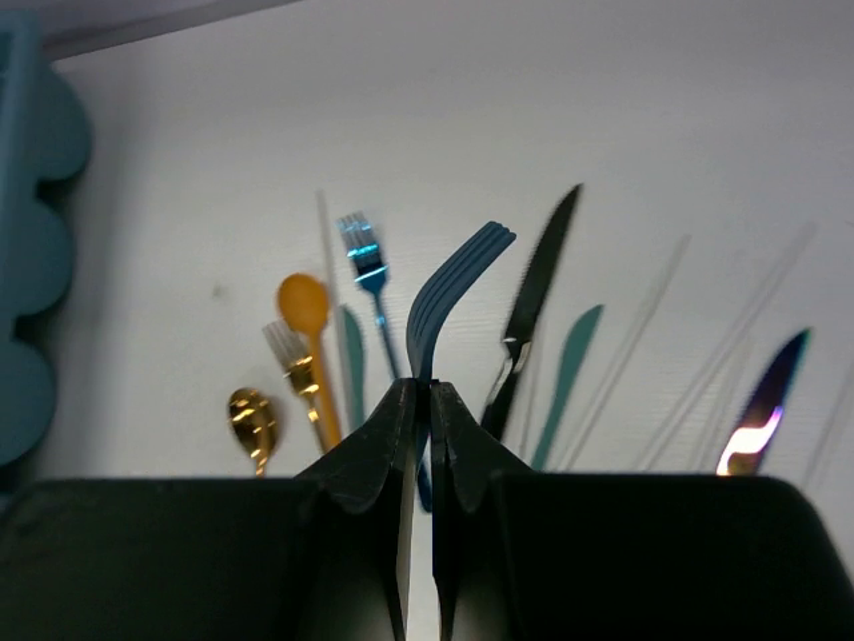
Planning a pinch grasp on the gold spoon @ 254,423: how wide is it? Use cm. 3.0 centimetres
How long is the gold spoon @ 254,423 physically? Use cm. 5.4 centimetres
Find the real distance, not the image one, between the gold fork @ 288,350 and the dark slim utensil @ 749,441. Use cm. 30.8 centimetres
How far does the camera sit from the gold fork @ 288,350? Use cm. 39.7 centimetres
